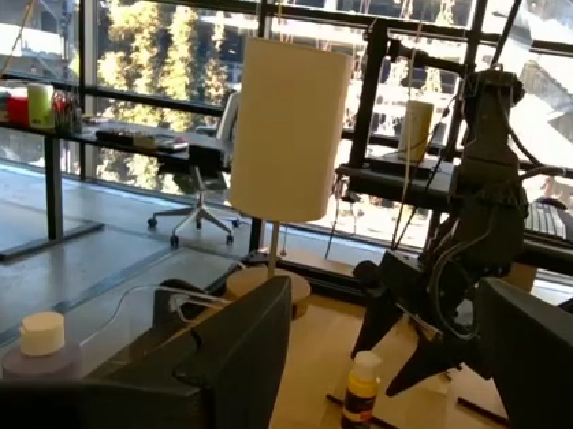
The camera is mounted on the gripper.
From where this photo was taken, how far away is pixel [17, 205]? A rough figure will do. 136 inches
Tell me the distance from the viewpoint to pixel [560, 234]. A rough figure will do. 42 inches
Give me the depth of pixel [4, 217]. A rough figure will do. 127 inches
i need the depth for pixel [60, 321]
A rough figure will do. 14 inches
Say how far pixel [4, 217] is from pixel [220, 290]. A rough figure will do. 120 inches
